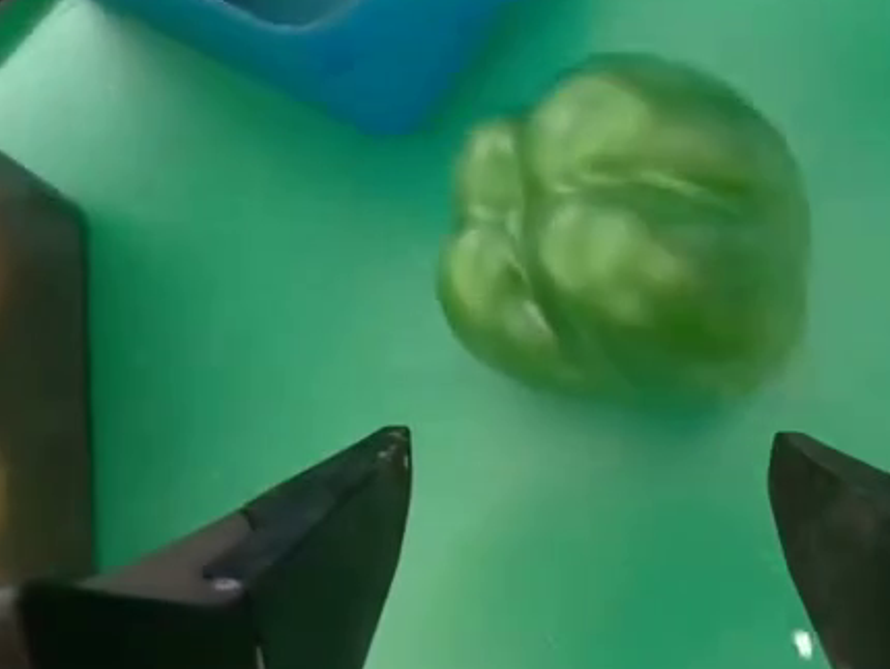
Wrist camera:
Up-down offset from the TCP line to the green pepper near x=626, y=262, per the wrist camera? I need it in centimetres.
up: 2.8
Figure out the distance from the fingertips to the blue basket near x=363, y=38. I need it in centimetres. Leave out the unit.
14.0
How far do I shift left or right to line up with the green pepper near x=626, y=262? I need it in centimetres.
right: 0.8
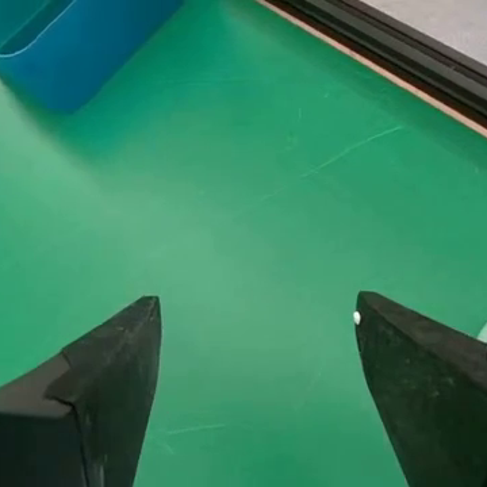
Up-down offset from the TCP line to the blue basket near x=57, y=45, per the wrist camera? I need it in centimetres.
up: 7.5
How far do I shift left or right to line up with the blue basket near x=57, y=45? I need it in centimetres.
left: 10.7
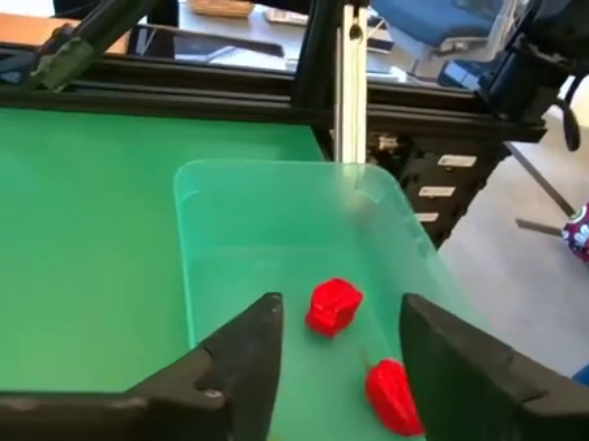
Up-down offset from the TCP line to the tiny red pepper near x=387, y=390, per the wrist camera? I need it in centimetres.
down: 9.0
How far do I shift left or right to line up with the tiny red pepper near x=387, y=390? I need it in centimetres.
right: 3.7
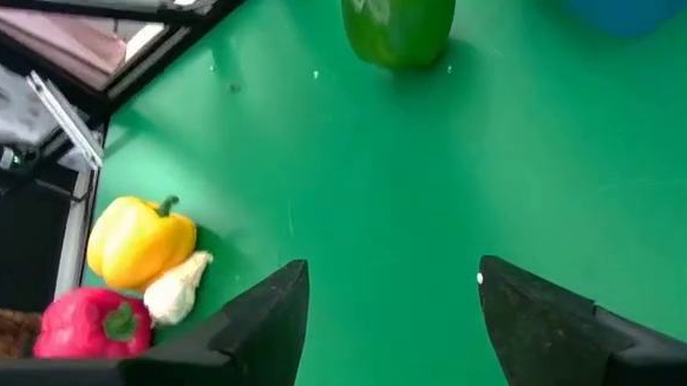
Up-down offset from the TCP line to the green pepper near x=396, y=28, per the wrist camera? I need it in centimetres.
up: 8.1
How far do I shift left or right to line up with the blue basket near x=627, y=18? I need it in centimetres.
right: 14.9
